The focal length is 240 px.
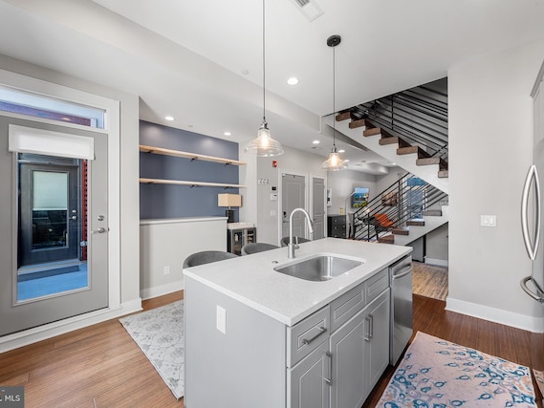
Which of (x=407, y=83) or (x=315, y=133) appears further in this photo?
(x=315, y=133)

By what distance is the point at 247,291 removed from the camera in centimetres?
120

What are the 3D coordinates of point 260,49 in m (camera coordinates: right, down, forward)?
(-0.13, -1.63, 2.49)

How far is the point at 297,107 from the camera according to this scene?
3.92 metres

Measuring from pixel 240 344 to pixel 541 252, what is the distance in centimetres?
201

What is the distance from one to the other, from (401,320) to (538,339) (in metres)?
0.83

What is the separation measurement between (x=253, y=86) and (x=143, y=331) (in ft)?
10.5

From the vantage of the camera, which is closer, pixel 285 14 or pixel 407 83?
pixel 285 14

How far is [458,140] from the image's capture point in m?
2.92

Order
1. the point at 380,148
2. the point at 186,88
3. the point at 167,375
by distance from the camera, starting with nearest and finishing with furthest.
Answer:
1. the point at 167,375
2. the point at 186,88
3. the point at 380,148

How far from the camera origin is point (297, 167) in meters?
5.92

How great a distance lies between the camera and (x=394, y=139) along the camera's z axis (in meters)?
4.16

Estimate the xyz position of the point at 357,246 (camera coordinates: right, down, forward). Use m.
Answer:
(0.83, 0.42, 2.39)

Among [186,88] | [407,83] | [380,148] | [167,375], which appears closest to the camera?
[167,375]

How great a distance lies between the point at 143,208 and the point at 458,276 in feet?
14.4

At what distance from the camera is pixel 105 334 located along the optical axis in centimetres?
237

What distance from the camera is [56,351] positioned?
209 centimetres

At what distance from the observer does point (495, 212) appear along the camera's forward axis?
8.87ft

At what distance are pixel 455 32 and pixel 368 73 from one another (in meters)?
0.88

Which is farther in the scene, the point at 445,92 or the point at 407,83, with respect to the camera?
the point at 445,92

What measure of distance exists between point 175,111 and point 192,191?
1440mm

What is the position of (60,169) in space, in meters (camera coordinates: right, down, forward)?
(-2.19, -0.36, 2.38)

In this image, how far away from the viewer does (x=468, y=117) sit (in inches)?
112
